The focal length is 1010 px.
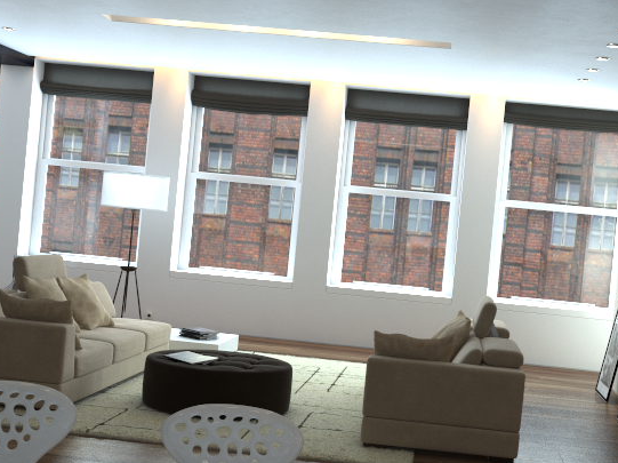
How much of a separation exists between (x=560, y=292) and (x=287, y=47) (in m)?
4.50

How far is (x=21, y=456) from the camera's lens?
3.15 m

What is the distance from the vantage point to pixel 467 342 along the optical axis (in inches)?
278

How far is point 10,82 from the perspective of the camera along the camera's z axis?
12.2 meters

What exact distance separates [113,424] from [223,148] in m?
6.17

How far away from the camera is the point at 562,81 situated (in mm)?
9801

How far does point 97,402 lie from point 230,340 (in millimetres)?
2898

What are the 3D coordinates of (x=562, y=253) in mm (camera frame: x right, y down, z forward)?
(2959, 253, 11643)

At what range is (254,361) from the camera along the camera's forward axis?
24.3 feet

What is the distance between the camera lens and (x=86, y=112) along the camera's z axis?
40.9ft

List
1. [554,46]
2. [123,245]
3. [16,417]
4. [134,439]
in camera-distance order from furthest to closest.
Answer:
[123,245], [554,46], [134,439], [16,417]

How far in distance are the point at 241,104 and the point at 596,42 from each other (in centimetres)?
526

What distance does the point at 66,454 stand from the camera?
5734mm

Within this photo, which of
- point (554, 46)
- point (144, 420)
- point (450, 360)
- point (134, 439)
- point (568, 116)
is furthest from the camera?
point (568, 116)

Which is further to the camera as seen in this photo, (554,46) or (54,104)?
(54,104)

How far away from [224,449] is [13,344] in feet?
13.2

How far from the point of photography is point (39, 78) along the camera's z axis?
1236 cm

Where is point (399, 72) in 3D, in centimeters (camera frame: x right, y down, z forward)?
(92, -162, 1032)

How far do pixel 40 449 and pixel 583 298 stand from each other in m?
9.36

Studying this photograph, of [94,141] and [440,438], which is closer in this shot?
[440,438]

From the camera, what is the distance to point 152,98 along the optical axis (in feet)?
39.3

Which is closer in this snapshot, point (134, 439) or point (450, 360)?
point (134, 439)

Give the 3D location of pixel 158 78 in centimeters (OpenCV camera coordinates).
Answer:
(-174, -178, 1197)
